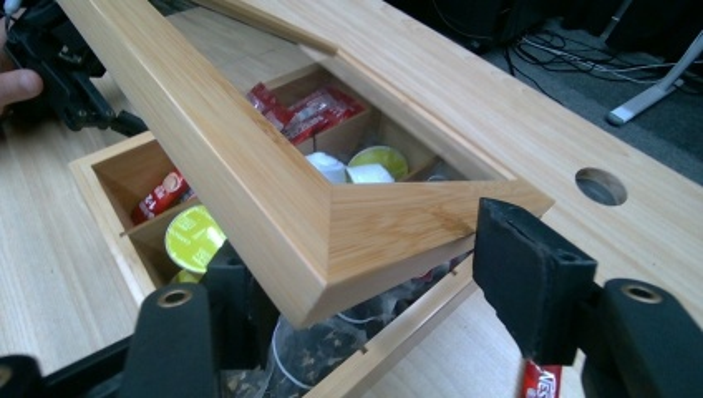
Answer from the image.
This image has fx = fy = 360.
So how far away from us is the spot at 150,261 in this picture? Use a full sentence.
The camera sees the spot at 150,261 at a depth of 0.226 m.
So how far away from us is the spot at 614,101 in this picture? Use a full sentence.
The camera sees the spot at 614,101 at a depth of 1.532 m.
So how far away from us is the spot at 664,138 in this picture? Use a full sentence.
The camera sees the spot at 664,138 at a depth of 1.405 m.
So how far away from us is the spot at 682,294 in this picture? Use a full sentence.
The camera sees the spot at 682,294 at a depth of 0.292 m.
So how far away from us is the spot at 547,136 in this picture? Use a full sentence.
The camera sees the spot at 547,136 at a depth of 0.399 m.
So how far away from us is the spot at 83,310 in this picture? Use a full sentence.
The camera sees the spot at 83,310 at a depth of 0.256 m.
